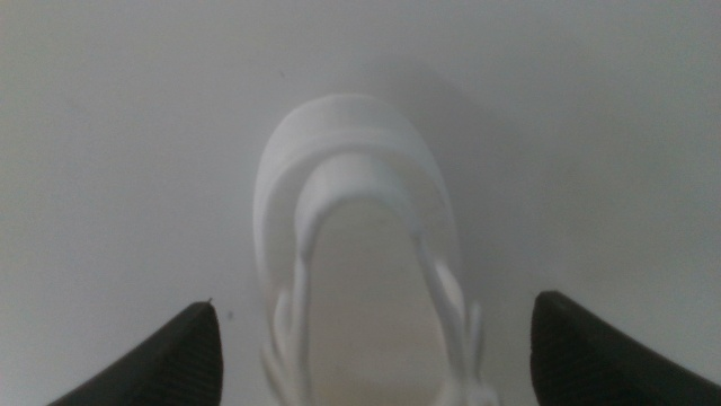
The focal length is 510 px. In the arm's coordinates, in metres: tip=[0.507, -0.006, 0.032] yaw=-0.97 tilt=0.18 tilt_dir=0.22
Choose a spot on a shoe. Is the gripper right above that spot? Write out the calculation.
Shoe: at (361, 248)
Spot straight below the gripper: (373, 292)
Gap right in the picture ~ -0.003 m
Gap up in the picture ~ 0.013 m
Picture right, in the arm's axes = (cos(yaw), sin(yaw)) = (cos(-0.97), sin(-0.97)) = (0.565, -0.825)
Picture up, in the arm's axes = (-sin(yaw), cos(yaw)) = (0.825, 0.565)
Move = gap right * picture right + gap up * picture up = -0.003 * (0.565, -0.825) + 0.013 * (0.825, 0.565) = (0.009, 0.010) m
Goal = tip + move = (0.507, -0.006) + (0.009, 0.010) = (0.516, 0.004) m
Distance to move = sqrt(0.009**2 + 0.010**2) = 0.013 m
Lined up (within 0.02 m)? 0.013 < 0.02, so yes
